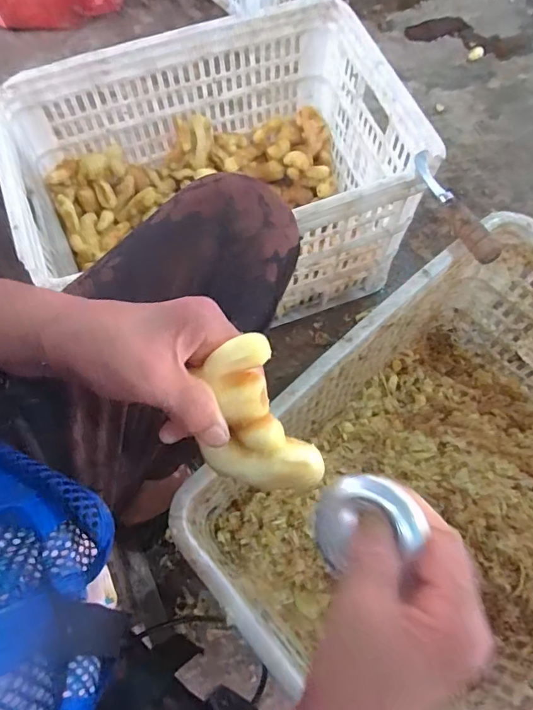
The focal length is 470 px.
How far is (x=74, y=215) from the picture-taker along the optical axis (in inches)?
29.07

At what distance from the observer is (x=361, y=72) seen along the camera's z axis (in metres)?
0.693

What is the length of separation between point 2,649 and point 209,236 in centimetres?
30.3

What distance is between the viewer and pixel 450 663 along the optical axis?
21.0cm

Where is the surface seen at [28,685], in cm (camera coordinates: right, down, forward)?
(-11.8, 16.4, 22.5)

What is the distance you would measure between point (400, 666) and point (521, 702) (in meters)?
0.310

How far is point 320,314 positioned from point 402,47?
69.0 cm

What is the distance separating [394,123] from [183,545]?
23.28 inches

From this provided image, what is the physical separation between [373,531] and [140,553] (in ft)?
1.702

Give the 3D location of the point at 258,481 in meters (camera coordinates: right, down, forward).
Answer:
(-0.006, 0.085, 0.311)

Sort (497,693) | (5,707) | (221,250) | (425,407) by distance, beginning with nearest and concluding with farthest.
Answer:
1. (5,707)
2. (221,250)
3. (497,693)
4. (425,407)

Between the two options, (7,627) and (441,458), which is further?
(441,458)

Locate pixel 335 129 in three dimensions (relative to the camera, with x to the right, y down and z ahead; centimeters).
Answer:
(11.7, -38.4, 82.1)

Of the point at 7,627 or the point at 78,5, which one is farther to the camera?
the point at 78,5

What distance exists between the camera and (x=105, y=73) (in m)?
0.673

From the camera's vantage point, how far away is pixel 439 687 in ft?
0.689

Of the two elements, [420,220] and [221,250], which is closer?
[221,250]

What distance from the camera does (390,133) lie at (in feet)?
2.199

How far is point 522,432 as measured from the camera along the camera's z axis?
0.654 meters

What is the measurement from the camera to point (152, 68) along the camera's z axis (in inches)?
27.31

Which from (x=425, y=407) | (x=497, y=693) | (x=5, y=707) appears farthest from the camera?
(x=425, y=407)

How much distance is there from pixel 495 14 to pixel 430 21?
0.138m

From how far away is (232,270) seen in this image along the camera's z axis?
401mm
